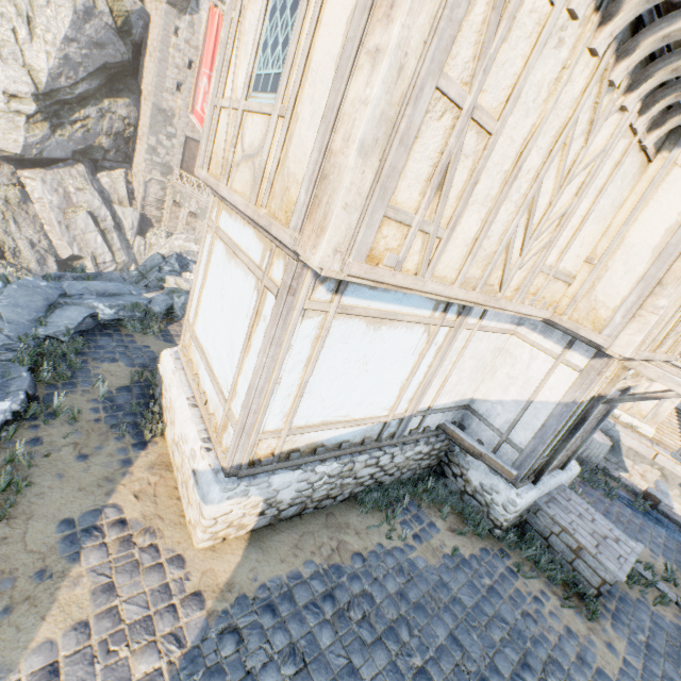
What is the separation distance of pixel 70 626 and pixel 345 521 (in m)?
3.51

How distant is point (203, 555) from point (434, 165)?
5087mm

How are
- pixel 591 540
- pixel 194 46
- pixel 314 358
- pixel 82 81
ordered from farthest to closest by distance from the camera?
1. pixel 194 46
2. pixel 82 81
3. pixel 591 540
4. pixel 314 358

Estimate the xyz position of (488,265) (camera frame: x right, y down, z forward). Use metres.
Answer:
(1.68, -0.85, 3.86)

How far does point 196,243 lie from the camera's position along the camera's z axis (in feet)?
49.5

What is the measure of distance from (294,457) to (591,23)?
17.6 feet

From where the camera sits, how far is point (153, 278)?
10961mm

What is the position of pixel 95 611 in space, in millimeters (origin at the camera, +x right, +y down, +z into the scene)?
(-2513, 2774, 3488)

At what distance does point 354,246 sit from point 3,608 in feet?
15.6

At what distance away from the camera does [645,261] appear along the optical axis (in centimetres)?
463

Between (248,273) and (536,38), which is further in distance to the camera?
(248,273)

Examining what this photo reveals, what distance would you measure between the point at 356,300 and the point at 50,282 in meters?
8.10

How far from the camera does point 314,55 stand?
2.83 metres

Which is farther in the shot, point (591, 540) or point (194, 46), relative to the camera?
point (194, 46)

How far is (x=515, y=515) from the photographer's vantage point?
6.36m

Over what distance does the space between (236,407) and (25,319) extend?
5678 millimetres

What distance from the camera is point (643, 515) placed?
30.1ft

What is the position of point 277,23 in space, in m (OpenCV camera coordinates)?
(-0.63, -3.15, 3.39)

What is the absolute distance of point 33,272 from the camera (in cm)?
2342

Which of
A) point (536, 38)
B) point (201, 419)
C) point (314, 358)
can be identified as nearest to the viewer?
point (536, 38)

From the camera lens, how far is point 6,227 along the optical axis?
74.4 feet

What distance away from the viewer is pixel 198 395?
522 cm

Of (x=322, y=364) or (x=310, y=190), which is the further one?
(x=322, y=364)
